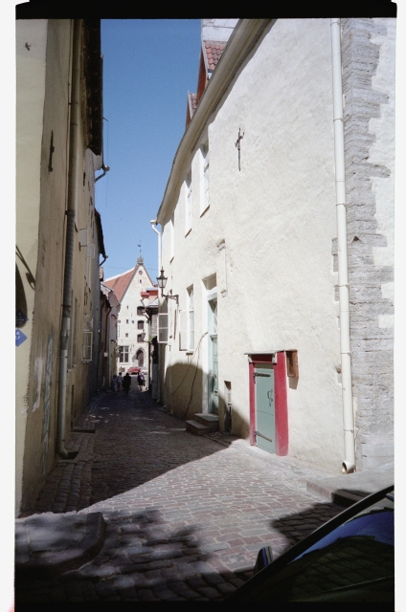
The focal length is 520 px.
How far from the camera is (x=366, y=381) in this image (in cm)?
606

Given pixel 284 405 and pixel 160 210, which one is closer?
pixel 284 405

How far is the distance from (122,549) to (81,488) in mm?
2178

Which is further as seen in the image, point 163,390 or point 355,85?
point 163,390

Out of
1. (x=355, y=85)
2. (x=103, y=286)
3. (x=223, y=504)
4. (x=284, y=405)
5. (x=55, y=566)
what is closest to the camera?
(x=55, y=566)

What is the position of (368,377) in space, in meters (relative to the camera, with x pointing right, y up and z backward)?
(1.91, -0.83, -6.06)

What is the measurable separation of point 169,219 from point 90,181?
3459mm

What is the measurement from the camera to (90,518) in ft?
15.2

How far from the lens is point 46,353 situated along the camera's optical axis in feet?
20.5

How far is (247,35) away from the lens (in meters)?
9.35

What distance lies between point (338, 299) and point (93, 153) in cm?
1213

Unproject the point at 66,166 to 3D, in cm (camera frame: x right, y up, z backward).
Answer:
(-212, 216, -812)

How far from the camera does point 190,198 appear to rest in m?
15.1

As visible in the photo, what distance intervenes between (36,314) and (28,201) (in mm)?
1090

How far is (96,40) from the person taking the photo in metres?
10.6

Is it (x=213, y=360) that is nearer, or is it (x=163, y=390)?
(x=213, y=360)

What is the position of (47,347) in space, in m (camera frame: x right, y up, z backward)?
(-1.88, -0.50, -6.34)

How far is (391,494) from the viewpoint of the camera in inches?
88.3

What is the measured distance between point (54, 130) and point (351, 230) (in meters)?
3.79

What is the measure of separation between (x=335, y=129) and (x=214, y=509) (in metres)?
4.71

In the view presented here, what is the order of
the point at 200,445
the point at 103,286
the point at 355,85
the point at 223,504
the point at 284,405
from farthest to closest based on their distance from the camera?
the point at 103,286, the point at 200,445, the point at 284,405, the point at 355,85, the point at 223,504

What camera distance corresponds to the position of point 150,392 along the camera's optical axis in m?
29.4

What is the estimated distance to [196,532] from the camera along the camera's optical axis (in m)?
4.54
